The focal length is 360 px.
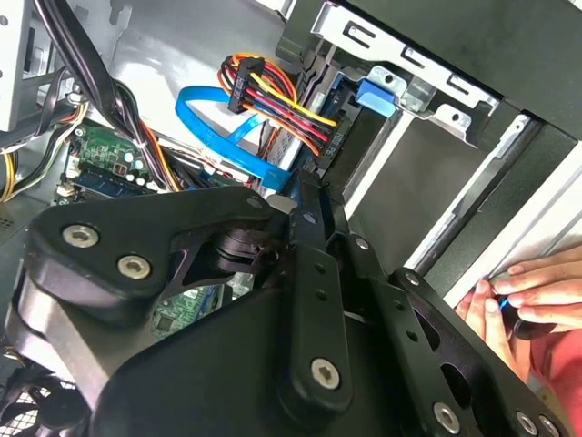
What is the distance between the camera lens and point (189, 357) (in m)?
0.063

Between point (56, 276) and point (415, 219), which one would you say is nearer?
point (56, 276)

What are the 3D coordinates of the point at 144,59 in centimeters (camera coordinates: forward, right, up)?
(28.8, -11.7, 12.7)

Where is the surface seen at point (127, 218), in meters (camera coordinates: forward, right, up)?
(0.079, -0.036, 0.000)

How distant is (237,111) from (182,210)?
93 millimetres

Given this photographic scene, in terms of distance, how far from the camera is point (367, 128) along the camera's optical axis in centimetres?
16.6

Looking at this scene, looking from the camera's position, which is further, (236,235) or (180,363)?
(236,235)

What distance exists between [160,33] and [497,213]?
26.8 centimetres

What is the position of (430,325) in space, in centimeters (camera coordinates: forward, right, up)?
(10.7, 4.2, -3.2)

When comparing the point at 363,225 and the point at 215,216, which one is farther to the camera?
the point at 363,225

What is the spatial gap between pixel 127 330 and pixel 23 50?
0.442ft

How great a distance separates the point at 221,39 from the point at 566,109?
0.778 feet

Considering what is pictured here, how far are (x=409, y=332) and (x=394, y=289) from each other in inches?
0.64

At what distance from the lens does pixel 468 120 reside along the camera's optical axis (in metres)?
0.160

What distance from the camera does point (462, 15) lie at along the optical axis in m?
0.128

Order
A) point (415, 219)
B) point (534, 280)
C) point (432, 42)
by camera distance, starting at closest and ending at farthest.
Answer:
1. point (432, 42)
2. point (415, 219)
3. point (534, 280)

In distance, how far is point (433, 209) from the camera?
213mm

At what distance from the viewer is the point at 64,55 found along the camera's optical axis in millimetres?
176

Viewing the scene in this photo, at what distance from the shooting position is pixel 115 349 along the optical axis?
0.211 ft

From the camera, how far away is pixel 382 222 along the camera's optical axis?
10.72 inches

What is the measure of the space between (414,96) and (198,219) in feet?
0.383

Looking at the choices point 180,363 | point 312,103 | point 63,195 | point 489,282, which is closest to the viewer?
point 180,363

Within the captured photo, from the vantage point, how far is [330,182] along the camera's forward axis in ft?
0.586
